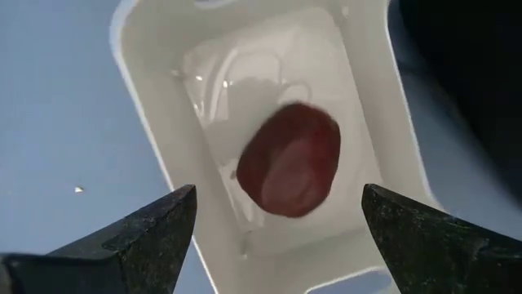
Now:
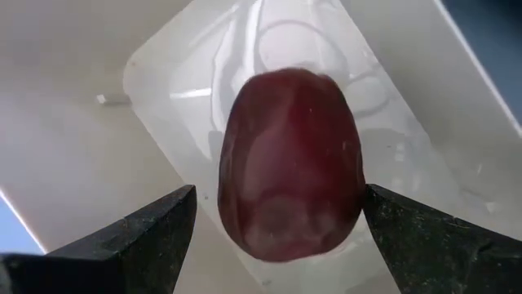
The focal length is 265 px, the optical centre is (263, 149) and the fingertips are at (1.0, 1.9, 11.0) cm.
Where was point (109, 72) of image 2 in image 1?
[177, 55]
